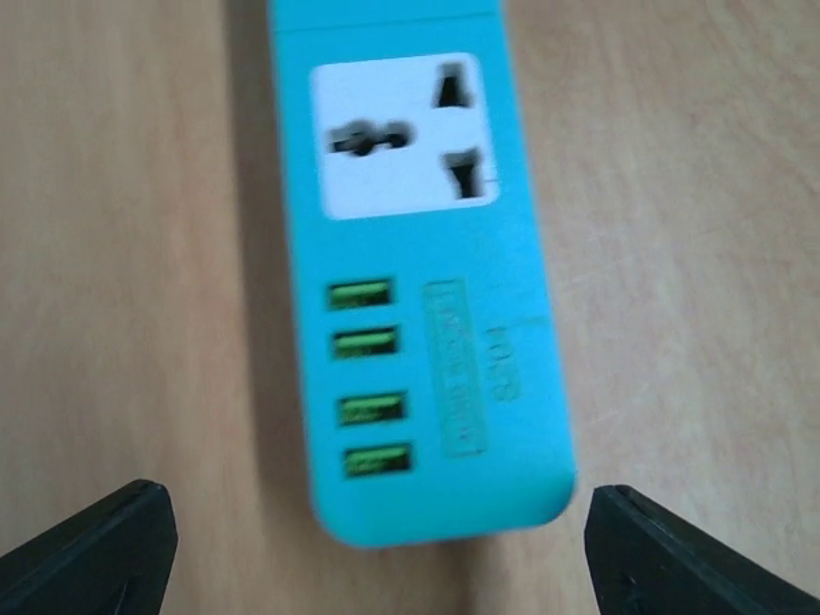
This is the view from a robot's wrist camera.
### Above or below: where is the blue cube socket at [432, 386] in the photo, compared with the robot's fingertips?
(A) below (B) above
B

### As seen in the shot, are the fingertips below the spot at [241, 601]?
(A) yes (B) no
B

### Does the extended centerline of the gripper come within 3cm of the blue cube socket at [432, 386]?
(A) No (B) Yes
B

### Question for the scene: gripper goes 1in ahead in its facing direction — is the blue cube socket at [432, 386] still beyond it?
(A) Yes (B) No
B

